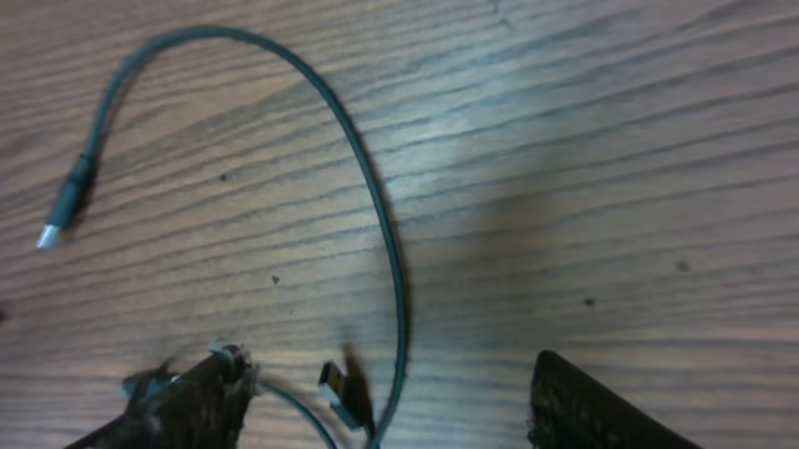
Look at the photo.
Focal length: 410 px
| left/right shift for the small plug near (70, 198) | Left by 15.7 cm |
| the small plug near (70, 198) observed depth | 19.3 cm |
